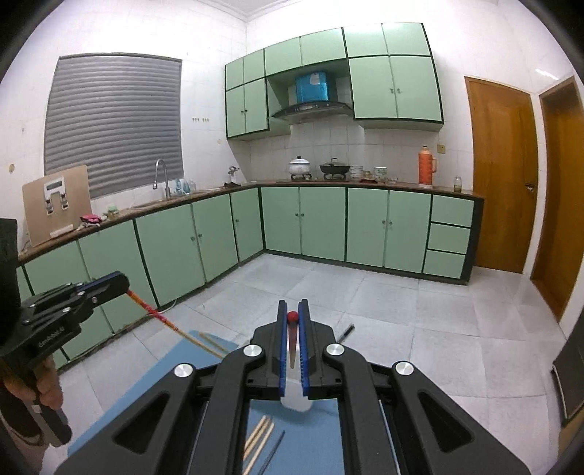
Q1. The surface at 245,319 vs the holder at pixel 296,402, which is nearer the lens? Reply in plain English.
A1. Going with the holder at pixel 296,402.

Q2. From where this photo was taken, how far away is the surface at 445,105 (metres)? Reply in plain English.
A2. Its depth is about 1.49 m.

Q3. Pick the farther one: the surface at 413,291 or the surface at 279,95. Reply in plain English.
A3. The surface at 279,95, I'd say.

